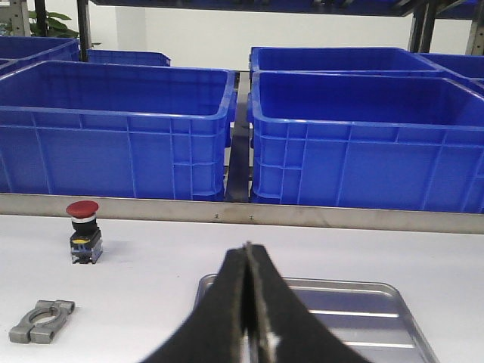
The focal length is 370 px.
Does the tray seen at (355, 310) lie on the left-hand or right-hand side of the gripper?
right
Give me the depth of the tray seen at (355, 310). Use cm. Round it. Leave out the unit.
42
